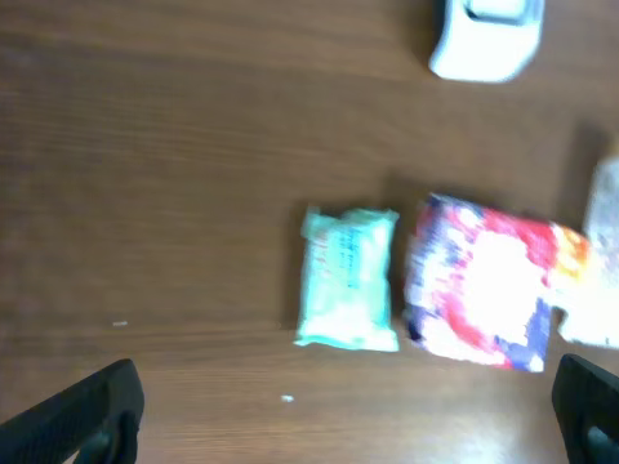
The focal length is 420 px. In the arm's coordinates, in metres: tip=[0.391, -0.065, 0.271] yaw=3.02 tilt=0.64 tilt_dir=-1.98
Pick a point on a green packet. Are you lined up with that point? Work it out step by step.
Green packet: pixel (344, 291)
Where the gripper would land if lowered vertically: (283, 318)
Error right in the picture ~ 0.048 m
Error up in the picture ~ 0.023 m
Picture right, in the arm's axes = (cos(yaw), sin(yaw)) = (cos(3.02), sin(3.02)) = (-0.993, 0.121)
Picture up, in the arm's axes = (-sin(yaw), cos(yaw)) = (-0.121, -0.993)
Move = error right * picture right + error up * picture up = 0.048 * (-0.993, 0.121) + 0.023 * (-0.121, -0.993) = (-0.050, -0.017) m
Target = tip + move = (0.391, -0.065) + (-0.050, -0.017) = (0.341, -0.082) m
Distance to move = sqrt((-0.050)**2 + (-0.017)**2) = 0.053 m
Lined up (within 0.02 m)? 0.053 >= 0.02, so no
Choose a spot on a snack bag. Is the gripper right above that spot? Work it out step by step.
Snack bag: pixel (485, 263)
Where the gripper would land if lowered vertically: (283, 318)
Error right in the picture ~ 0.162 m
Error up in the picture ~ 0.048 m
Picture right, in the arm's axes = (cos(yaw), sin(yaw)) = (cos(3.02), sin(3.02)) = (-0.993, 0.121)
Picture up, in the arm's axes = (-sin(yaw), cos(yaw)) = (-0.121, -0.993)
Move = error right * picture right + error up * picture up = 0.162 * (-0.993, 0.121) + 0.048 * (-0.121, -0.993) = (-0.167, -0.028) m
Target = tip + move = (0.391, -0.065) + (-0.167, -0.028) = (0.224, -0.093) m
Distance to move = sqrt((-0.167)**2 + (-0.028)**2) = 0.169 m
Lined up (within 0.02 m)? 0.169 >= 0.02, so no
